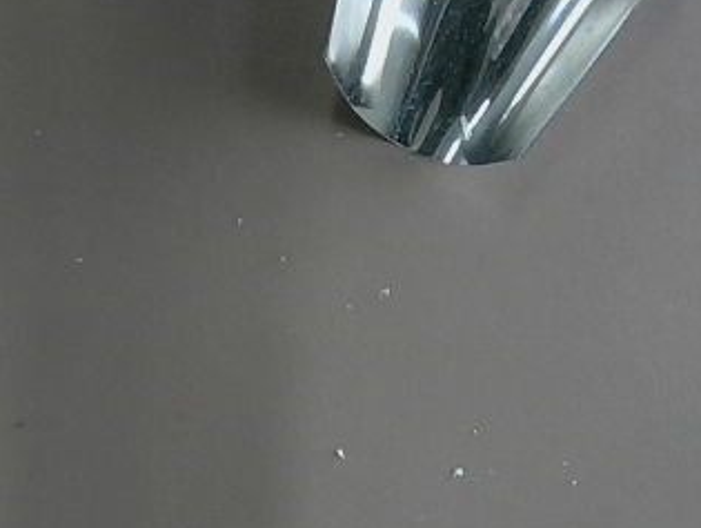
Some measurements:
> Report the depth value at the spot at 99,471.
34.9 centimetres
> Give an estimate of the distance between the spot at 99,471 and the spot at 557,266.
16.6 centimetres
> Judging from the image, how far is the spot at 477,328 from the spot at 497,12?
10.2 centimetres
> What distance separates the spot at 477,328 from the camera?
33.8 centimetres
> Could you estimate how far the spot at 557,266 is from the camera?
33.5 centimetres
